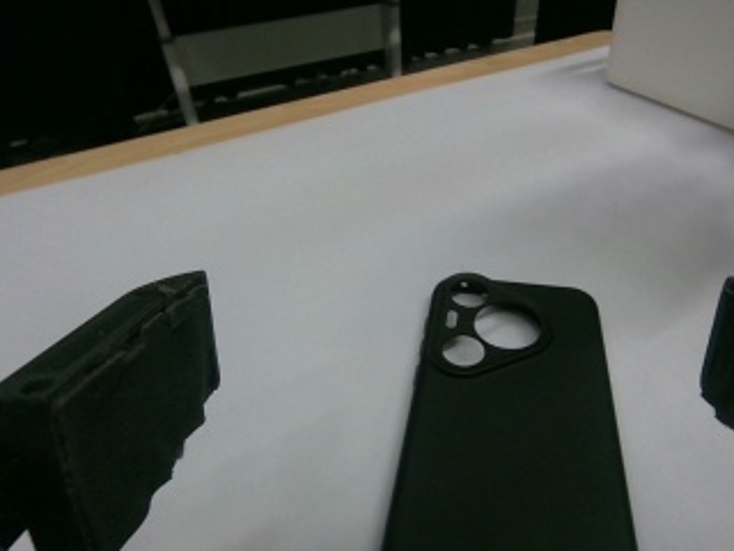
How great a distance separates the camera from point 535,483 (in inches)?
6.30

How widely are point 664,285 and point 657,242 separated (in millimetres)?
39

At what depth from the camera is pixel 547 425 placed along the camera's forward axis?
17.6cm

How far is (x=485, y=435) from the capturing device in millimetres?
176

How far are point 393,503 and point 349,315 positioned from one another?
0.100m

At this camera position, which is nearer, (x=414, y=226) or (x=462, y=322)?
(x=462, y=322)

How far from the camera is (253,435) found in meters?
0.197

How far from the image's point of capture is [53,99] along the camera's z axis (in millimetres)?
1617

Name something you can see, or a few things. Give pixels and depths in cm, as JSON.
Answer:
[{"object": "black case", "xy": [512, 437], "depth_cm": 17.4}]

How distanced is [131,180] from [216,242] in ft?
0.372

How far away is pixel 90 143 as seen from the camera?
66.53 inches

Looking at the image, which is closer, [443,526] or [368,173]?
[443,526]

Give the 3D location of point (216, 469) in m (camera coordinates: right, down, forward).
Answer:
(-0.054, 0.071, 0.187)

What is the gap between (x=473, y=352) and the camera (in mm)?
210

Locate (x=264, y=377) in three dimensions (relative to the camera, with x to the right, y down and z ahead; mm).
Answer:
(-43, 44, 218)

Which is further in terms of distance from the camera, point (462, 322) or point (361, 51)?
point (361, 51)

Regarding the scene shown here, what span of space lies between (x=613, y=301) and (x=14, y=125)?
6.697ft

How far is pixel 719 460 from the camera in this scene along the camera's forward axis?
0.556 ft
